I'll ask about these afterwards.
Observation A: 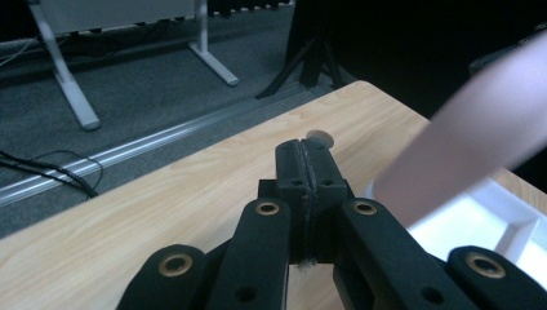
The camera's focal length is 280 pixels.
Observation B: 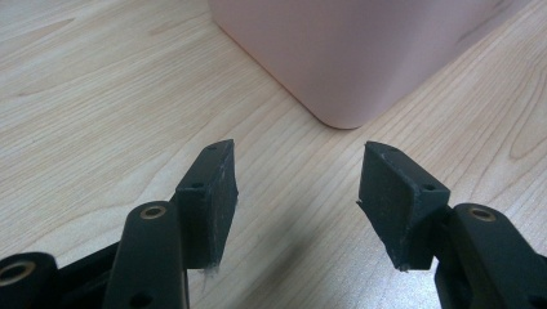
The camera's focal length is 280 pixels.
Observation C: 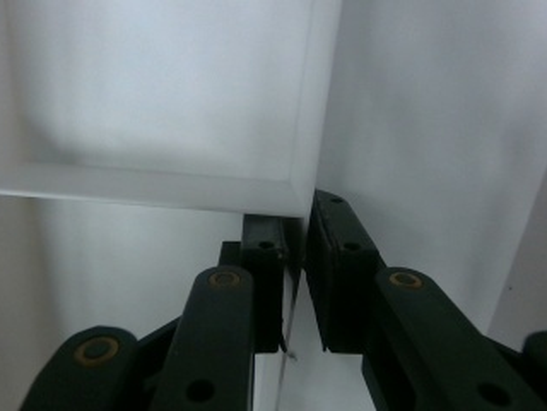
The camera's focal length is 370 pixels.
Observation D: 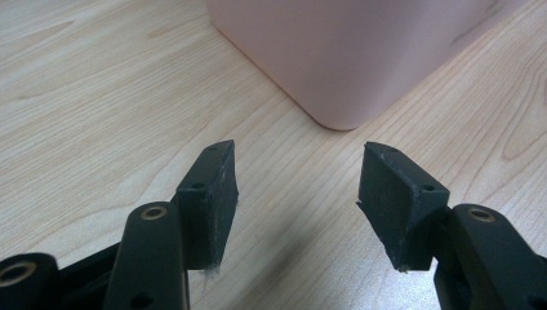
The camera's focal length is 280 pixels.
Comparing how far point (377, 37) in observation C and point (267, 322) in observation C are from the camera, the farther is point (377, 37) in observation C.
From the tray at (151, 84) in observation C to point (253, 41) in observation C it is 0.03 metres.
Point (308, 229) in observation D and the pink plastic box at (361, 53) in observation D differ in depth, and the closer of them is the pink plastic box at (361, 53) in observation D.
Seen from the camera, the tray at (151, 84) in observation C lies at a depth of 0.09 metres.
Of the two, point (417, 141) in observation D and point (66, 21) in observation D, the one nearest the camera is point (417, 141) in observation D.
